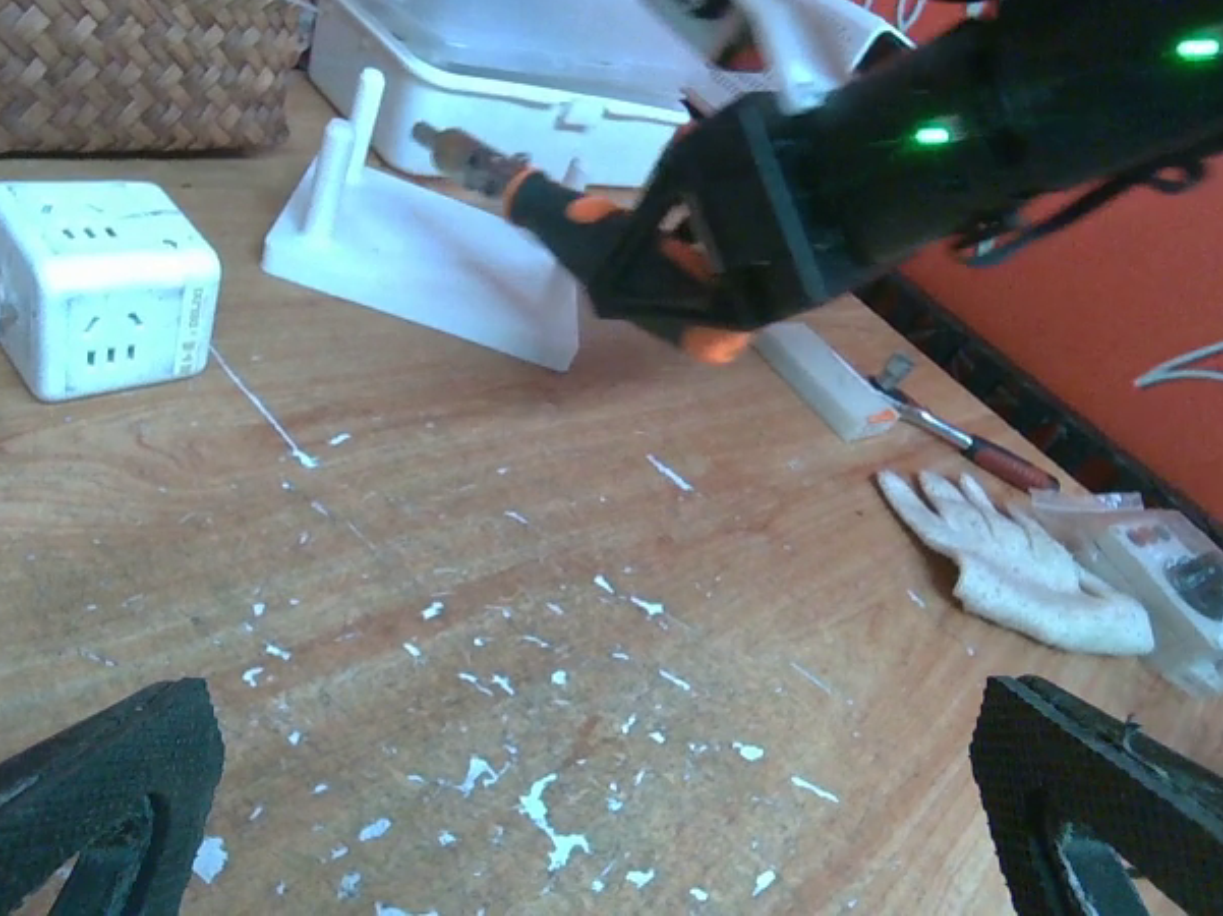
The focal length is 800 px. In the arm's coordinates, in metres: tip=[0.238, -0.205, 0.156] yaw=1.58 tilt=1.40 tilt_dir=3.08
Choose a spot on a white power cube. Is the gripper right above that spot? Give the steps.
White power cube: at (102, 275)
Where the gripper would land: below the picture
Error right in the picture ≈ -0.135 m
Error up in the picture ≈ 0.171 m
Picture right, in the arm's axes = (cos(yaw), sin(yaw)) = (cos(1.58), sin(1.58)) = (-0.009, 1.000)
Picture up, in the arm's axes = (-sin(yaw), cos(yaw)) = (-1.000, -0.009)
Move = error right · picture right + error up · picture up = -0.135 · (-0.009, 1.000) + 0.171 · (-1.000, -0.009) = (-0.170, -0.137) m
Goal = tip + move = (0.238, -0.205) + (-0.170, -0.137) = (0.068, -0.342) m
Length of the move = √((-0.170)² + (-0.137)²) = 0.218 m
Lined up (within 0.02 m)? 0.218 ≥ 0.02, so no
